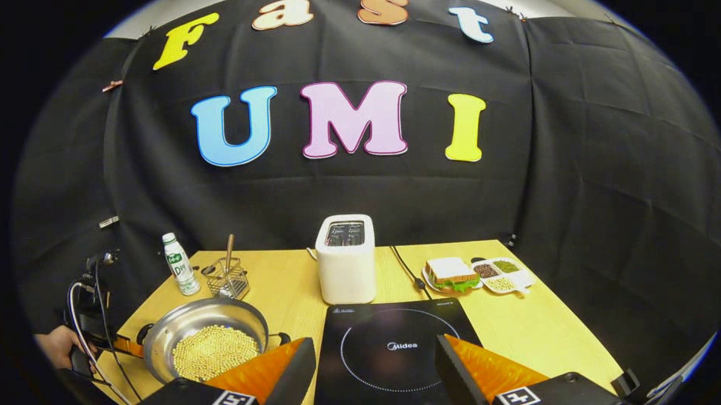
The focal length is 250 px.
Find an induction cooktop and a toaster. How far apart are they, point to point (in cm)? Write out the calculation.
Induction cooktop: pixel (395, 366), depth ~ 34.1 cm
Toaster: pixel (345, 258), depth ~ 49.4 cm
Offset across the image ~ 20.7 cm
Depth offset = 49.4 - 34.1 = 15.3 cm
Straight-line distance = sqrt(offset across the image**2 + depth offset**2) = sqrt(20.7**2 + 15.3**2) = 25.7 cm
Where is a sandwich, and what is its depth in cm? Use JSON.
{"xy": [450, 273], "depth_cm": 57.9}
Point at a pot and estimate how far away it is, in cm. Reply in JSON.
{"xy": [206, 337], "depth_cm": 39.9}
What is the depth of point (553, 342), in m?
0.369
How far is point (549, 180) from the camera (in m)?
0.855
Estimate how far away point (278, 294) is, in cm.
59.4
